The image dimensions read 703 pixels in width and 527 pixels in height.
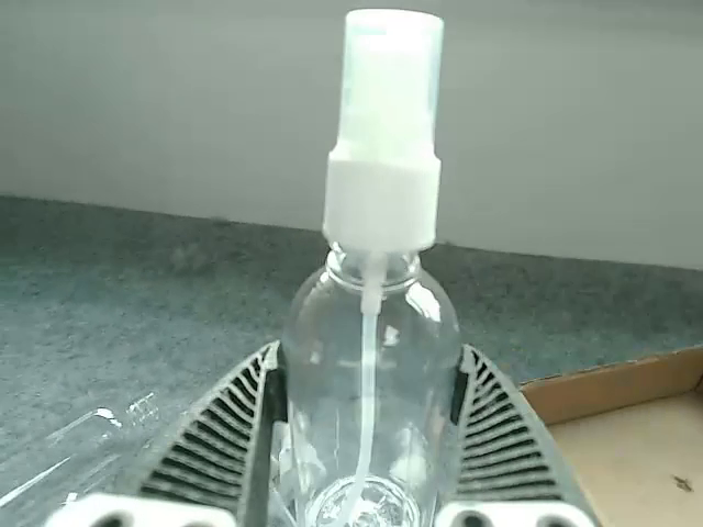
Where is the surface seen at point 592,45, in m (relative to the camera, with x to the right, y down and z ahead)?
(0.172, -0.165, 0.374)

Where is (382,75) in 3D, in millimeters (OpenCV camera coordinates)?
(3, -32, 83)

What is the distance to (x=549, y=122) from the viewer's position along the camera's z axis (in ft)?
1.352

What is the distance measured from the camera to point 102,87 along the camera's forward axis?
0.483m

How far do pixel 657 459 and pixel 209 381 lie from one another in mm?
289

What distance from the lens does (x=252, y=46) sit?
1.412 ft

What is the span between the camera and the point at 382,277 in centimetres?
9.9

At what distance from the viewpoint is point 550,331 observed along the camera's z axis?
39.0 cm

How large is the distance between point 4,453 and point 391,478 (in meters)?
0.300

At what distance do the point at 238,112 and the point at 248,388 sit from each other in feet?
1.357

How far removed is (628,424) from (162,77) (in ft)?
1.558

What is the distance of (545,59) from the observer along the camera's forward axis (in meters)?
0.387

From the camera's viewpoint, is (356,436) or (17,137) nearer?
(356,436)

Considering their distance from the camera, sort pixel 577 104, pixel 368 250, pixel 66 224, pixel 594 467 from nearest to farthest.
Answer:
pixel 368 250
pixel 594 467
pixel 577 104
pixel 66 224

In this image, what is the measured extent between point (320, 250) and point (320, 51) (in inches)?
7.11

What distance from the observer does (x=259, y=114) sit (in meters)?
0.465

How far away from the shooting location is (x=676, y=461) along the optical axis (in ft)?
0.960

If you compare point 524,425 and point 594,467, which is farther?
point 594,467

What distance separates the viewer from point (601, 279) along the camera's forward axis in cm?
44.7

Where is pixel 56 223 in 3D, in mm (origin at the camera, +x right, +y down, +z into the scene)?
(-329, -44, 532)

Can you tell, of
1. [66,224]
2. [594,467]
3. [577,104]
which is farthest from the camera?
[66,224]

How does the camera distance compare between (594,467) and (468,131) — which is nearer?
(594,467)

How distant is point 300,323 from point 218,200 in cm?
44.9
